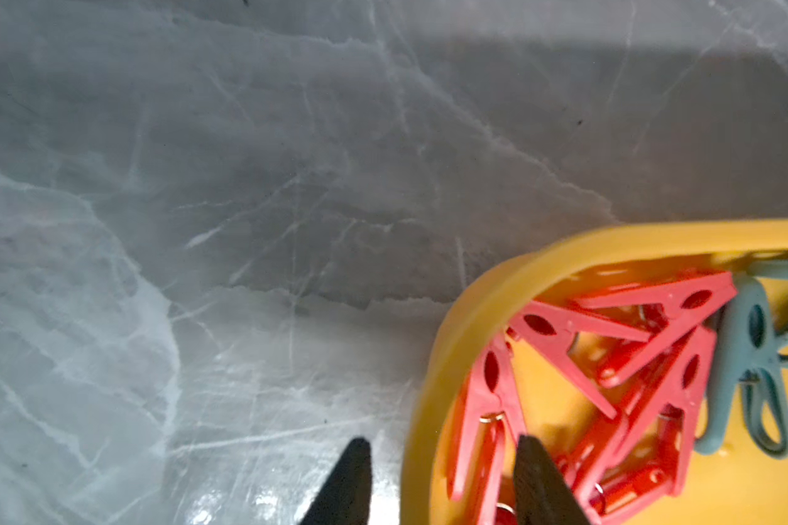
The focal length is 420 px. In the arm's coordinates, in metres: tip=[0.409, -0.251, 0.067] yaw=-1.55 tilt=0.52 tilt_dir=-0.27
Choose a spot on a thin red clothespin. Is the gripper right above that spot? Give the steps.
Thin red clothespin: at (489, 397)
Going straight down, the gripper lands at: (428, 381)
Offset right in the picture ≈ 0.017 m
Offset up in the picture ≈ -0.001 m
Picture right, in the arm's axes = (cos(yaw), sin(yaw)) = (cos(-1.55), sin(-1.55)) = (0.021, -1.000)
Picture up, in the arm's axes = (-sin(yaw), cos(yaw)) = (1.000, 0.021)
Move = offset right × picture right + offset up × picture up = 0.017 × (0.021, -1.000) + (-0.001) × (1.000, 0.021) = (-0.001, -0.017) m
Target = tip + move = (0.409, -0.251) + (-0.001, -0.017) = (0.408, -0.268) m
Length of the move = √((-0.001)² + (-0.017)²) = 0.017 m
Lined up (within 0.02 m)? 0.017 < 0.02, so yes
